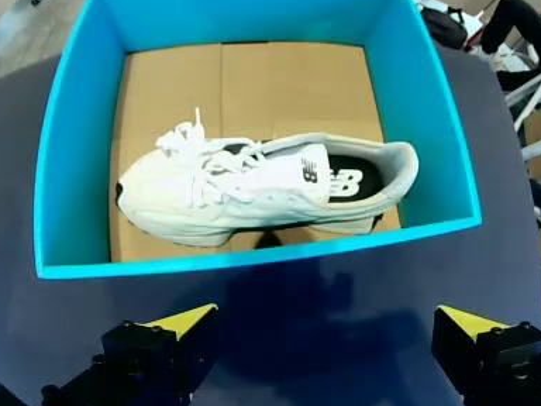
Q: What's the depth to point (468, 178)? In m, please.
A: 0.222m
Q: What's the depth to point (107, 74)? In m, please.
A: 0.304m
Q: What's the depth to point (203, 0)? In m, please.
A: 0.286m
